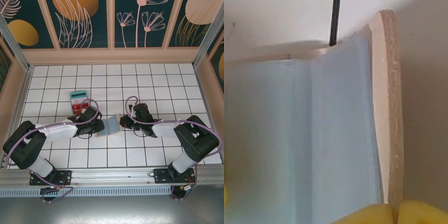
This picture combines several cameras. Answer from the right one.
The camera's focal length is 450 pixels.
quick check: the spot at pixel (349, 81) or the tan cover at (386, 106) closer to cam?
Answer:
The tan cover at (386, 106)
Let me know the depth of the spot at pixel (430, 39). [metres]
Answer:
~0.129 metres
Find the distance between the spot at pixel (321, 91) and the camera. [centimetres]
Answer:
~17.1 centimetres
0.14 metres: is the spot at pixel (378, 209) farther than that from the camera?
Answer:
Nope
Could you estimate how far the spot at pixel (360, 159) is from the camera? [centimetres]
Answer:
~14.8 centimetres
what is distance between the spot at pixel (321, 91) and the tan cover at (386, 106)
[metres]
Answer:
~0.050 metres
